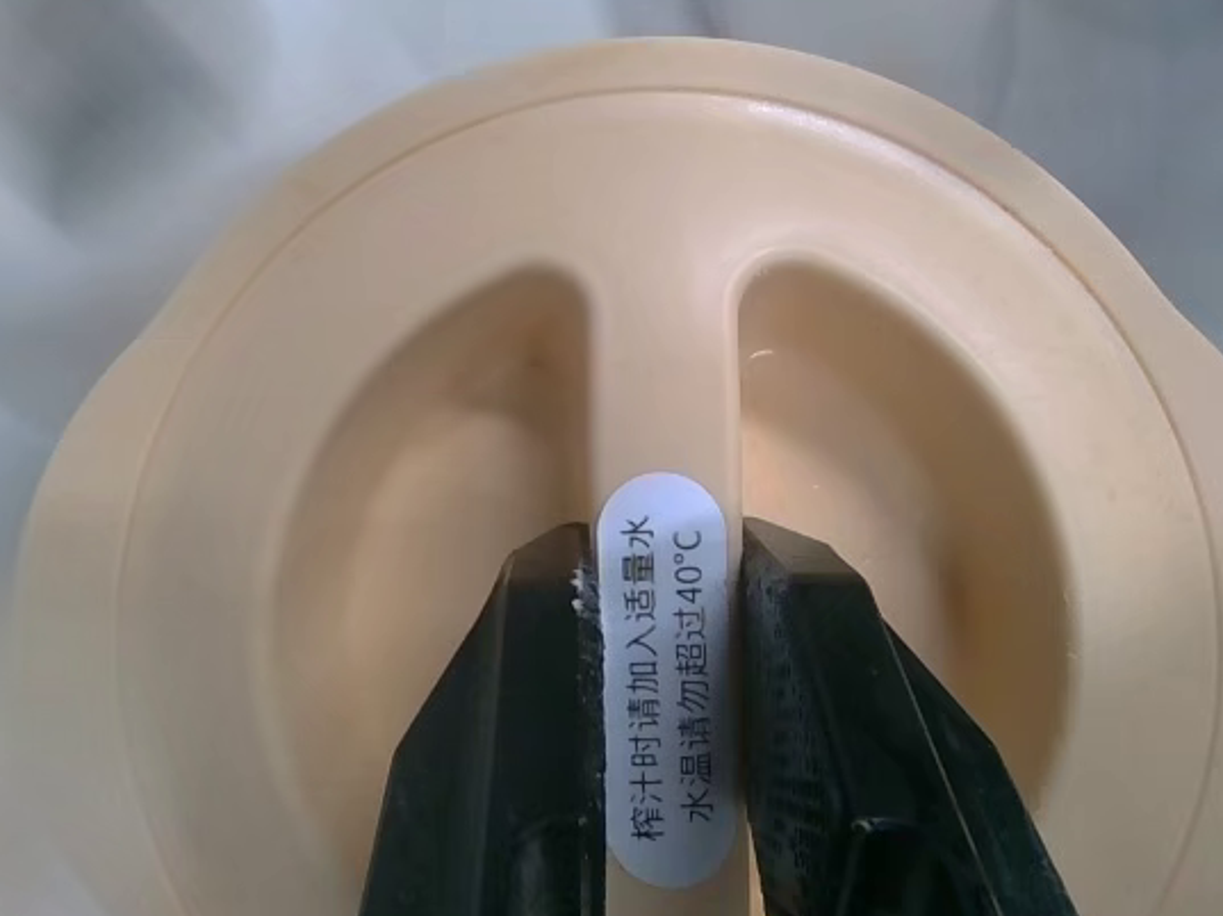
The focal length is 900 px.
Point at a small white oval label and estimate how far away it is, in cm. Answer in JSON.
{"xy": [661, 527], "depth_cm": 9.1}
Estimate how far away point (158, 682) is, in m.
0.098
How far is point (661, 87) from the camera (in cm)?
10.8
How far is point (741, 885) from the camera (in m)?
0.084
